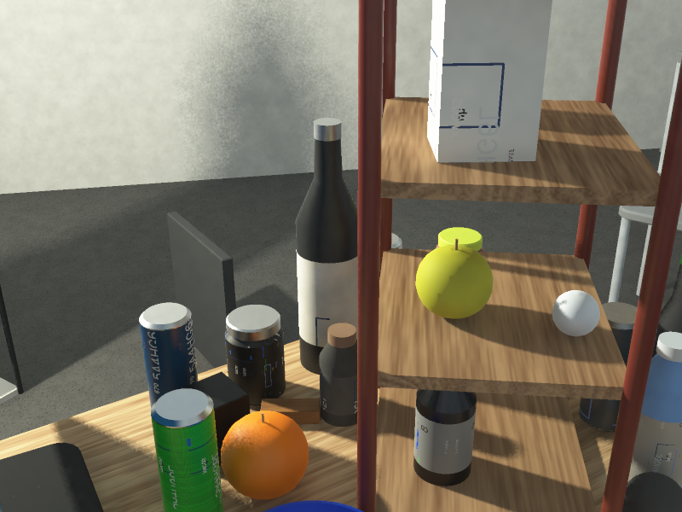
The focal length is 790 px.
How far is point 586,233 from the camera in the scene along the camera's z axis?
0.82 metres

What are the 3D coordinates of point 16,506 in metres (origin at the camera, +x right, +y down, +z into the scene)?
(-0.304, 0.234, 0.743)

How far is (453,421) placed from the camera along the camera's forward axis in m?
0.73

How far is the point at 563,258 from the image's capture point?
0.83 meters

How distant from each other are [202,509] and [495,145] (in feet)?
1.32

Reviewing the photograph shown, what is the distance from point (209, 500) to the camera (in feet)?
2.30

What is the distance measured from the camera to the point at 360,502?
692 millimetres

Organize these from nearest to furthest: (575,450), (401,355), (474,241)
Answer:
(401,355) → (575,450) → (474,241)

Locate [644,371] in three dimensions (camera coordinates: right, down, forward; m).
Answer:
(0.231, 0.088, 0.605)

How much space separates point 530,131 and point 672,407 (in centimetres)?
29.2

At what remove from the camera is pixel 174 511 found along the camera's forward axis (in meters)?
0.70

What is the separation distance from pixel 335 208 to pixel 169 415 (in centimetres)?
30.8

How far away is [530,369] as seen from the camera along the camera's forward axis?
25.39 inches

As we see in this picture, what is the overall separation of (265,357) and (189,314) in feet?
0.33

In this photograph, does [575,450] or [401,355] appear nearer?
[401,355]

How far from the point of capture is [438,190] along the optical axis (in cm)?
56.8

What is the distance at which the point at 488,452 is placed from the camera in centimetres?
80.4

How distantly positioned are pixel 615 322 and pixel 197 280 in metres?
1.71

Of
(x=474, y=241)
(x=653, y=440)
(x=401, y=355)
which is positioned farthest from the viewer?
(x=474, y=241)

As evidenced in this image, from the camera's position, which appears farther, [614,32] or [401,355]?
[614,32]

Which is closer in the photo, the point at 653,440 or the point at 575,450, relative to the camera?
the point at 653,440

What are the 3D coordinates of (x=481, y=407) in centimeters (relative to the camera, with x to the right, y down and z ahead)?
(15.4, 16.6, 87.2)

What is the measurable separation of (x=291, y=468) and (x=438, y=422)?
0.467 ft
